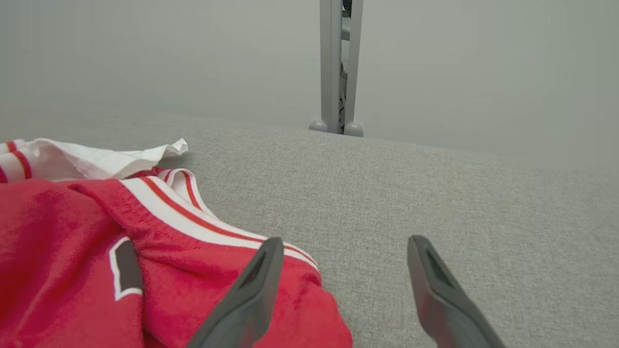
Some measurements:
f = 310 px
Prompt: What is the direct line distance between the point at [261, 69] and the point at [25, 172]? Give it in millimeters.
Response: 491 millimeters

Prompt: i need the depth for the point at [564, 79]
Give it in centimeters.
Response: 49.1 centimeters

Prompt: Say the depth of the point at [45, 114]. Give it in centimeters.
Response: 38.6 centimeters

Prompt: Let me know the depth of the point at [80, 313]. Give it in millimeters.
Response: 114 millimeters

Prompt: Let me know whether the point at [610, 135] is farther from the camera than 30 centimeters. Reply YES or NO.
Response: YES

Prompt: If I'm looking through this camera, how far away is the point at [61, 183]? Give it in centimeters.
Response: 14.2 centimeters

